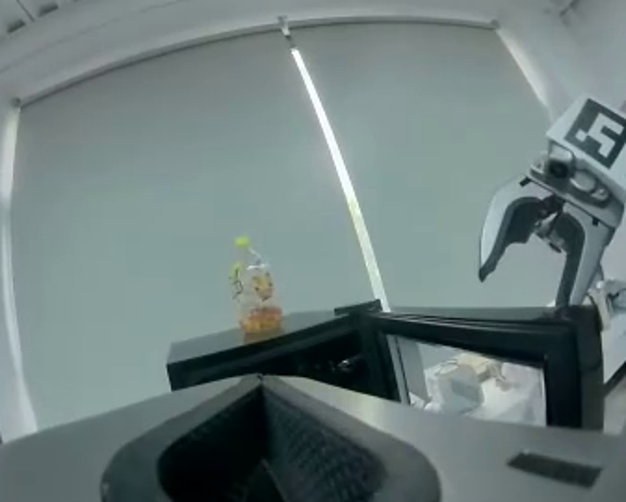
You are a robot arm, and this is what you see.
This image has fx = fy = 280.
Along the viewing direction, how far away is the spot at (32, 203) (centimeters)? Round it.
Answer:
100 centimeters
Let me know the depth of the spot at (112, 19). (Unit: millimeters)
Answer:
1005 millimeters
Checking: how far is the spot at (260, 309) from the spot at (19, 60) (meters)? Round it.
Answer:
2.04 meters
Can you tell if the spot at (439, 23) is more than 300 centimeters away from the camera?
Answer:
No
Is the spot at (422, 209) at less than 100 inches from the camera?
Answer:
Yes
